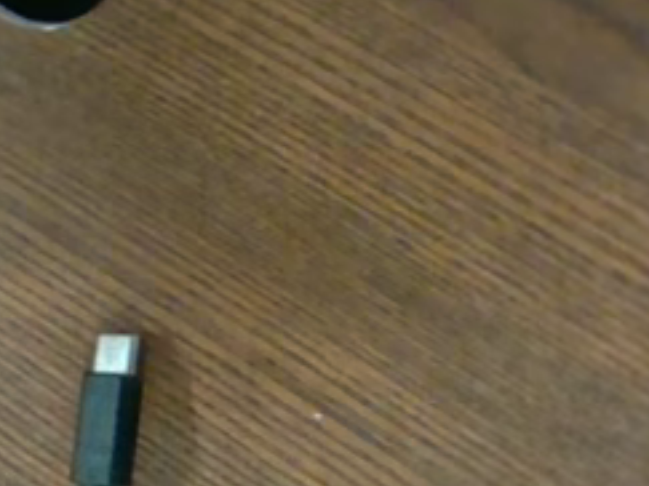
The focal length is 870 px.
Q1. Find the depth of the spot at pixel 586,287. Tell me briefly.
A1. Somewhere near 5.9 inches.

Q2. Find the depth of the spot at pixel 303,287. Tell me briefly.
A2. Somewhere near 5.8 inches.

Q3. Find the depth of the spot at pixel 124,190. Tell me briefly.
A3. Somewhere near 5.7 inches.

Q4. Find the depth of the spot at pixel 25,222. Tell me briefly.
A4. Somewhere near 5.7 inches.

Q5. Find the depth of the spot at pixel 54,420. Tell me briefly.
A5. Somewhere near 5.6 inches.

Q6. Find the depth of the spot at pixel 225,372. Tell me briefly.
A6. Somewhere near 5.7 inches.

Q7. depth of the spot at pixel 618,49
Tell me briefly.
A7. 6.1 inches.

Q8. Between the spot at pixel 586,287 and the spot at pixel 225,372, how far is it? Tell me briefly.
A8. Around 2.3 inches, point to point.

